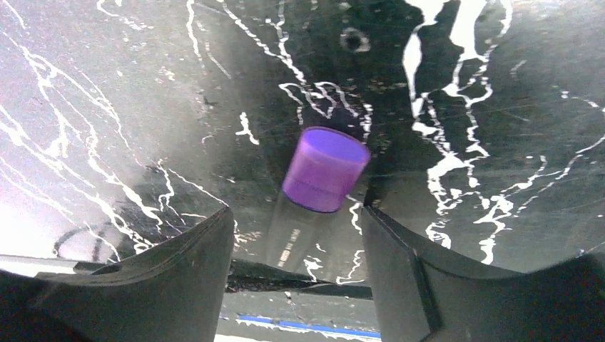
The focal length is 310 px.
> If I drew a straight line from the surface at [391, 78] to the surface at [459, 96], how long would it be in centimetres?
Around 2.3 cm
> In this image, which is closer: the surface at [148, 278] or the surface at [459, 96]?
The surface at [148, 278]
> how far between the surface at [464, 125] and the surface at [118, 79]
Measure in centimetres.
Around 13.4 cm
